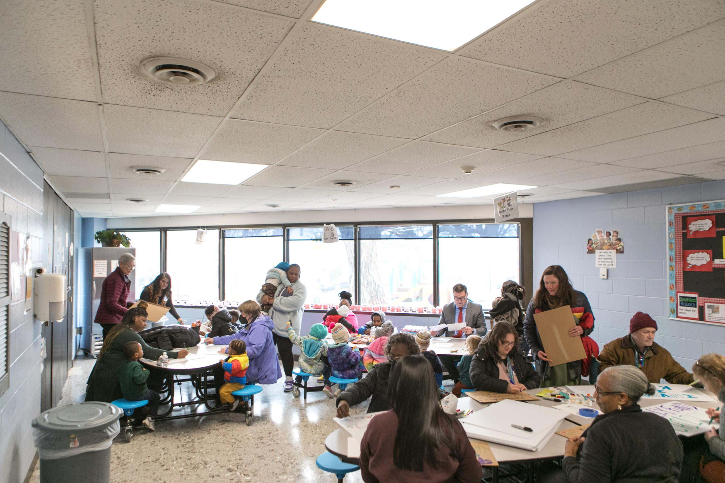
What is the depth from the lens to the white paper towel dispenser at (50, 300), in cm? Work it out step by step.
Edges: (50, 273), (50, 321)
Real size across the line of sight: about 35.6 cm
Size in the image = 321 - 273 = 48 px
Focal length: about 440 px
Depth = focal length * real size / size in the image = 440 * 35.6 / 48 = 326.3 cm
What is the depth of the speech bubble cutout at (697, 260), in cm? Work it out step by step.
Edges: (686, 261), (710, 256)
Real size across the line of sight: about 24.6 cm
Size in the image = sqrt((710 - 686)^2 + (261 - 256)^2) = 25 px
Depth = focal length * real size / size in the image = 440 * 24.6 / 25 = 433.0 cm
